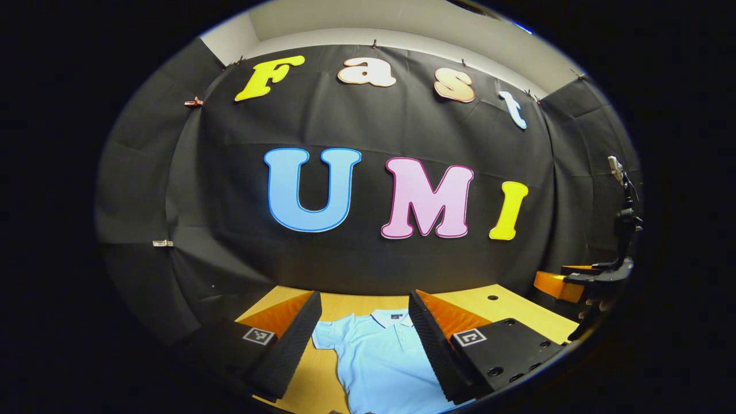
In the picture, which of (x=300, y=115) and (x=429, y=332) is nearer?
(x=429, y=332)

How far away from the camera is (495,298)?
543 mm

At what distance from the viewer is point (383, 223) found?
0.59 meters

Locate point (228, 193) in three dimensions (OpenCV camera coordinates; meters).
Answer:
(-0.512, -0.073, 0.537)

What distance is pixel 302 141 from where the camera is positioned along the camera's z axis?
0.54 meters

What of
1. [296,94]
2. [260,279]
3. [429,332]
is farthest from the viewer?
[260,279]

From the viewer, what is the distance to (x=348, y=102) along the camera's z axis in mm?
546

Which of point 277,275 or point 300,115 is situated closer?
point 300,115

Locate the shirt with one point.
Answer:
(379, 359)

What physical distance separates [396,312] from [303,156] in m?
0.68

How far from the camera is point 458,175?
0.59 m

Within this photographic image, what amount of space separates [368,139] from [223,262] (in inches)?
29.51

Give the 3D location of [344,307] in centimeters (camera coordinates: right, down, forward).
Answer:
(-8.2, 39.3, 56.9)

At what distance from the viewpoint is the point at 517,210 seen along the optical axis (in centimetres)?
61.3

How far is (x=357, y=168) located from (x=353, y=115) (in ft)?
0.72

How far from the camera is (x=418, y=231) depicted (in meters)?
0.61

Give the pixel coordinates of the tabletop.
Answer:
(512, 310)

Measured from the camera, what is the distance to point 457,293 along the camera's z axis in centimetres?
65.7

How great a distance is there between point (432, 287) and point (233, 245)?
32.30 inches
